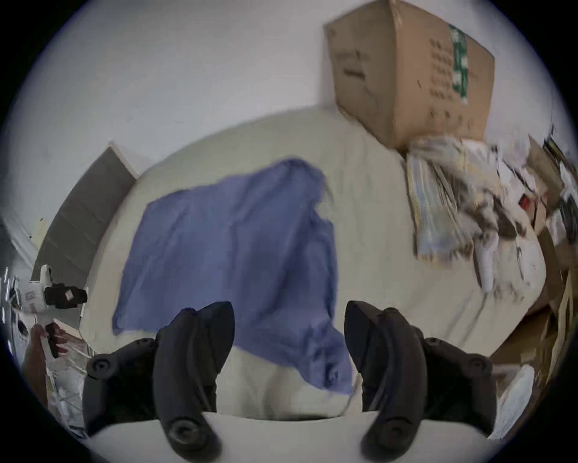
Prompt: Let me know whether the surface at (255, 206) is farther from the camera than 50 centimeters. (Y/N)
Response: N

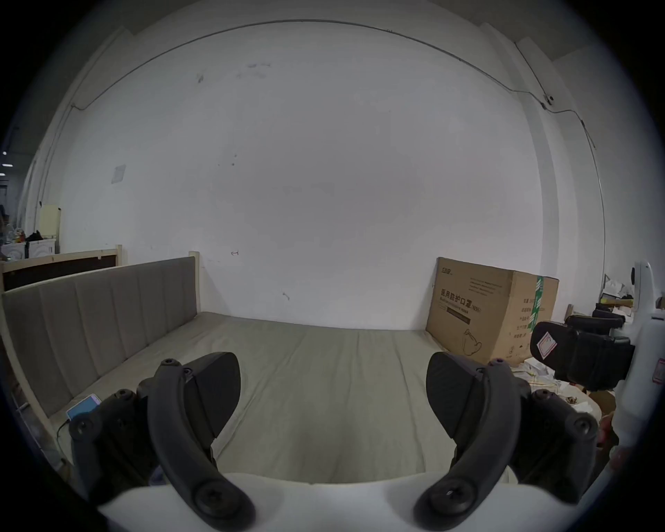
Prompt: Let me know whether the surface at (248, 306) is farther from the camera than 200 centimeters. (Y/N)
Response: N

